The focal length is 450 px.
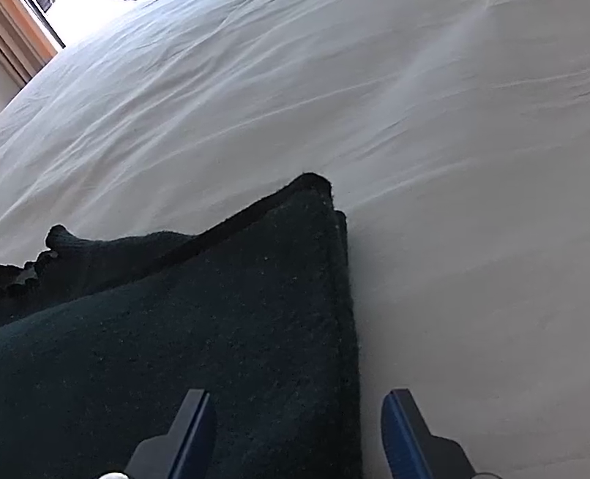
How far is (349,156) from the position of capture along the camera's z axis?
25.9 centimetres

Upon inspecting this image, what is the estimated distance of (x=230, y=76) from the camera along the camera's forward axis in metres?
0.42

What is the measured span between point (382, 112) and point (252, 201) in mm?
102

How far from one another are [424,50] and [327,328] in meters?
0.26

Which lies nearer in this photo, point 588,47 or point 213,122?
point 588,47

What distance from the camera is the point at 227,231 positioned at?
22.6cm

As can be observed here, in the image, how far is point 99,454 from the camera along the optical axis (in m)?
0.16

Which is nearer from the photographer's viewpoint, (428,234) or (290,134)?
(428,234)

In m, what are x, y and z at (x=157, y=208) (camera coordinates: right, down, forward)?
(-0.095, -0.022, 0.303)

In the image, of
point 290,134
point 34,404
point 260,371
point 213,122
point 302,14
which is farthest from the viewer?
point 302,14

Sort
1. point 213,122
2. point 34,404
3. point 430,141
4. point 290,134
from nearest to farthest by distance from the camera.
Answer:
point 34,404 < point 430,141 < point 290,134 < point 213,122

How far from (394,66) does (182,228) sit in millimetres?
195

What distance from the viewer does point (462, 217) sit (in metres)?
0.20

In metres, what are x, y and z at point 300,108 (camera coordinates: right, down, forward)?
(0.004, -0.097, 0.321)

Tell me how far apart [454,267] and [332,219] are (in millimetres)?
59

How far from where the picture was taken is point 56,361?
0.685 feet

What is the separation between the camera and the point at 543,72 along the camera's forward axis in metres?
0.25

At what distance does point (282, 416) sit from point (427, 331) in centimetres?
6.4

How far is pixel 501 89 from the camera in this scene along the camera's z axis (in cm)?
25.2

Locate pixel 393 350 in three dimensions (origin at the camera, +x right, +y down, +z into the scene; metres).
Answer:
(0.038, 0.042, 0.164)

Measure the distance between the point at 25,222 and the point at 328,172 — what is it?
0.33m

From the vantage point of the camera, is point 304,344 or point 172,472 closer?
point 172,472

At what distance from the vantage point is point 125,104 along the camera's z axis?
0.50 m
